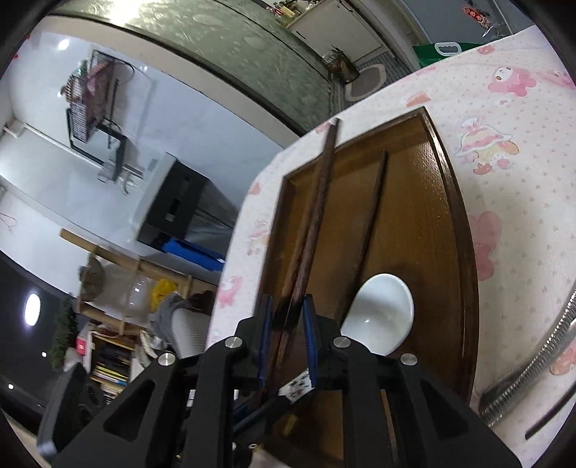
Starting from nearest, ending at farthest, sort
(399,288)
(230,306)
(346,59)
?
1. (399,288)
2. (230,306)
3. (346,59)

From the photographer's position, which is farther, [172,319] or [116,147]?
[116,147]

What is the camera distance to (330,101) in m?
1.29

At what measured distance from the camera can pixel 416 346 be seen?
0.10 metres

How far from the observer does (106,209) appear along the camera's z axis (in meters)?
0.93

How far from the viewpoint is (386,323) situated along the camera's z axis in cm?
10.6

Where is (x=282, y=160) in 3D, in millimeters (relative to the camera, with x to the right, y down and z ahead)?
(-8, -133, 342)

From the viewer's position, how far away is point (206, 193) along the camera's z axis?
1.08 metres

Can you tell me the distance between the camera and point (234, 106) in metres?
0.64

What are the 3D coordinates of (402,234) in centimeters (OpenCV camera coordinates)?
(7.9, -0.6, 13.7)

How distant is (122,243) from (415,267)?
1320mm

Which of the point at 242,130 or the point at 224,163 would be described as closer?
the point at 242,130

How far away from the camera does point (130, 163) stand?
884 mm

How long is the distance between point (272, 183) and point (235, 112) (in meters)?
0.48

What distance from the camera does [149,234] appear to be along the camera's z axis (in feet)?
2.98

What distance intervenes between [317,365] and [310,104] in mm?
1324

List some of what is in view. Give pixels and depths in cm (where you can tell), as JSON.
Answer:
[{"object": "chopsticks", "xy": [316, 201]}, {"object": "white ceramic spoon", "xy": [381, 309], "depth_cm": 11.1}, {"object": "tray", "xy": [414, 216], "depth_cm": 13.4}]

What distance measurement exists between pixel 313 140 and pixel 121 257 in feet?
4.49
